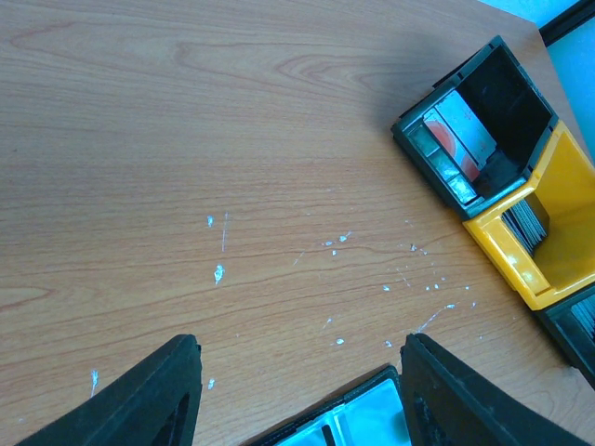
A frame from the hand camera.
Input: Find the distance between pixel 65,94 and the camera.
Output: approx. 0.240 m
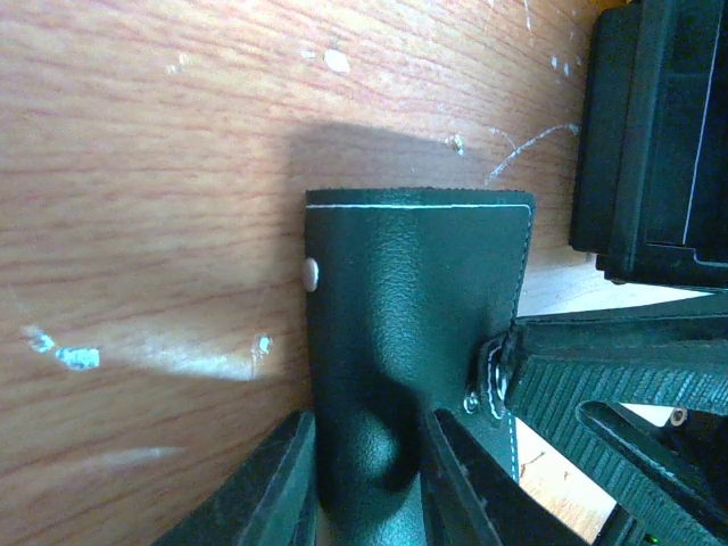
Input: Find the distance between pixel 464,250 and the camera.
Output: approx. 0.093 m
